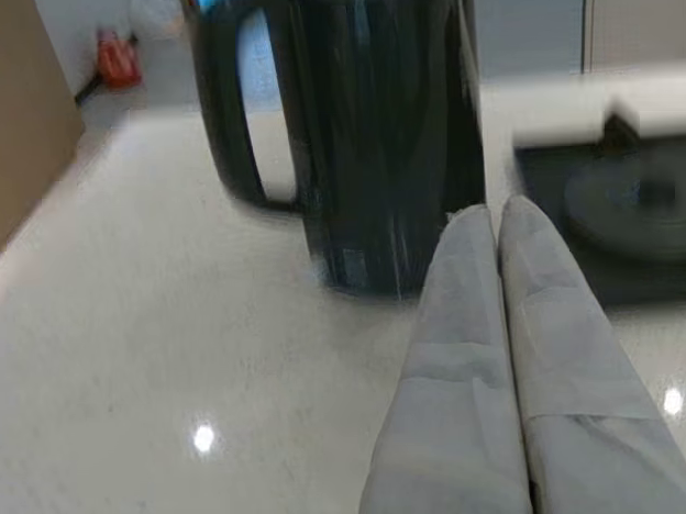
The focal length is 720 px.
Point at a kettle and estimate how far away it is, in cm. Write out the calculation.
Position in the image: (373, 105)
Endpoints: (204, 126), (479, 109)
Span in the image = √((479 - 204)² + (126 - 109)²) = 276 px
True span ≈ 17.3 cm
Distance = focal length · true span / span in the image = 720 · 17.3 / 276 = 45.1 cm
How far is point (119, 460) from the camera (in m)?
0.42
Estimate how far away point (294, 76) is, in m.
0.43
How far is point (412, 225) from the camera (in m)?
0.48
